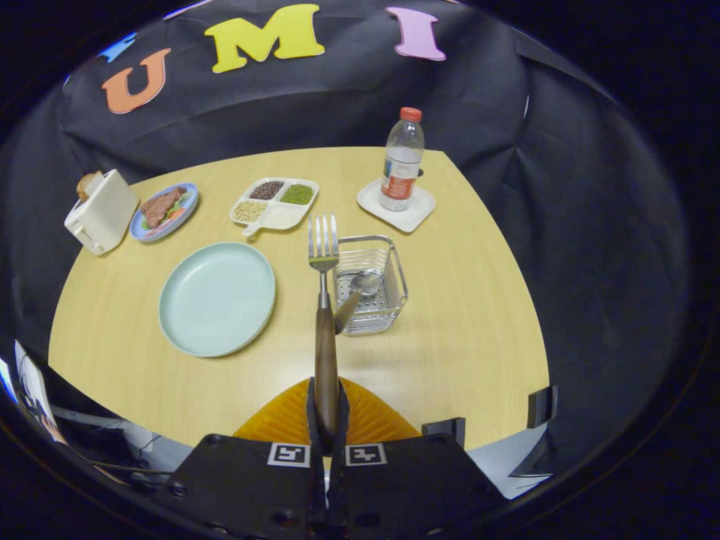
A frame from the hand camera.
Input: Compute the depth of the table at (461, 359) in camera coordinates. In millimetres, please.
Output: 287 millimetres.
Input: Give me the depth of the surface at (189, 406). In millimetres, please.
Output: 223 millimetres.
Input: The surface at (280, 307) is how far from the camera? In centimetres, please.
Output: 32.9 centimetres.
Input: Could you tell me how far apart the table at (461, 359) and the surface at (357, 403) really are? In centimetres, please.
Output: 24.0 centimetres.
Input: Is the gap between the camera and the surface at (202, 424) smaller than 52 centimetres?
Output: Yes.
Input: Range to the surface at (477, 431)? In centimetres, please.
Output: 22.3 centimetres.
